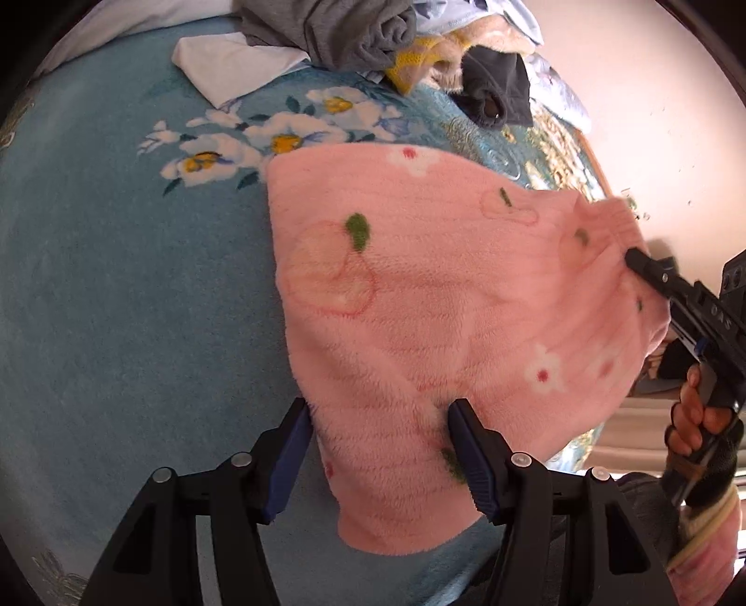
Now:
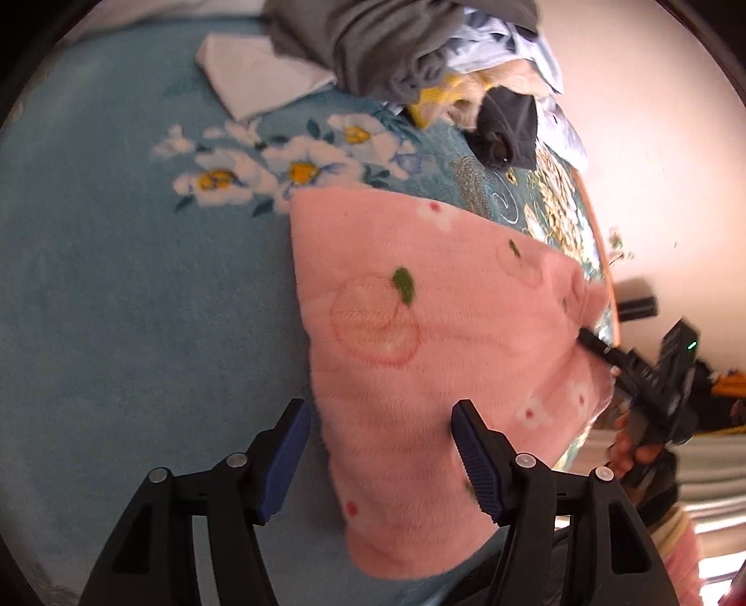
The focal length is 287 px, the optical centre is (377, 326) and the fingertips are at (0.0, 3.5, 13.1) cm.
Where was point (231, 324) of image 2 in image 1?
[222, 290]
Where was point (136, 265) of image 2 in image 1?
[134, 248]
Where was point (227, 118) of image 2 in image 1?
[208, 107]
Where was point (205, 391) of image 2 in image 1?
[199, 358]
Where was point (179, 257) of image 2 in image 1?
[169, 234]
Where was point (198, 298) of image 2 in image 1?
[189, 269]
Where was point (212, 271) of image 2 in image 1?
[201, 243]
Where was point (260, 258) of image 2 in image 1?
[247, 225]
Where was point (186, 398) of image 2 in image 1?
[180, 367]
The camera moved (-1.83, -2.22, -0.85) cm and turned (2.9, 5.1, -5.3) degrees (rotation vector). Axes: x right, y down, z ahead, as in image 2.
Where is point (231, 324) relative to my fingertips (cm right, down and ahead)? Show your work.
Match in image 1: (222, 290)
Lens distortion: too large to triangulate
Estimated depth: about 15.6 cm
Right of the camera: about -8.7 cm
Down from the camera: about -0.1 cm
From the fingertips = (right, down, depth) - fingertips = (-8.7, -0.1, 15.6) - (0.0, 3.5, 13.1) = (-8.7, -3.6, 2.5) cm
Between the fingers? no
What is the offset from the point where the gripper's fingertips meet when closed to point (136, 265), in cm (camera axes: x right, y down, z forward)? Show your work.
Match in image 1: (134, 248)
Lens distortion: too large to triangulate
Estimated depth: about 12.4 cm
Right of the camera: about -14.4 cm
Down from the camera: about -3.6 cm
From the fingertips = (right, down, depth) - fingertips = (-14.4, -3.6, 12.4) - (0.0, 3.5, 13.1) = (-14.4, -7.1, -0.7) cm
Between the fingers? no
